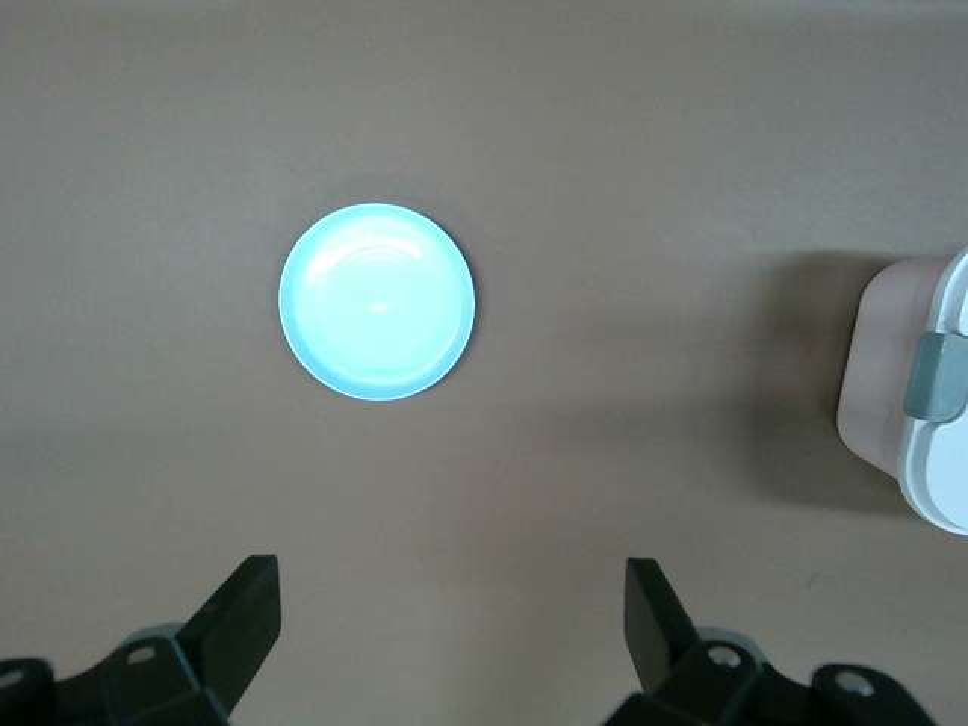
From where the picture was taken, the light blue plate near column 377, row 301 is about 56.8cm away.
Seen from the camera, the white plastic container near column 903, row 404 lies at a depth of 43.8cm.
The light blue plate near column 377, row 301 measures 18.6cm across.
